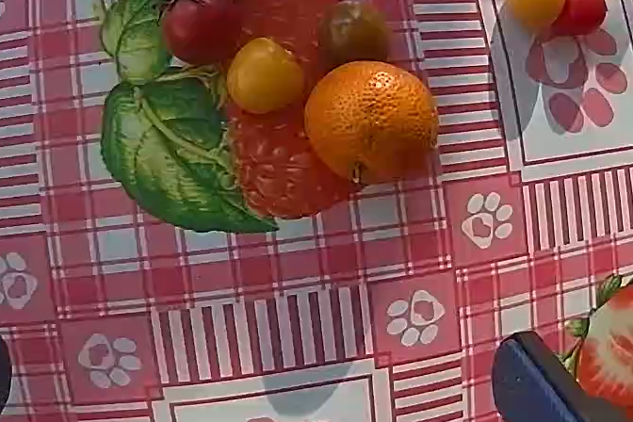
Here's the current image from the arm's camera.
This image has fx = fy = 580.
If the arm was aimed at the orange at (370, 121) but stopped at the yellow cherry tomato at (266, 75), on which side of its target did it miss, left or right?
(a) left (b) right

(a) left

If the orange at (370, 121) slid into the yellow cherry tomato at (266, 75), which way would the yellow cherry tomato at (266, 75) get knocked from the camera's view, right or left?
(a) right (b) left

(b) left

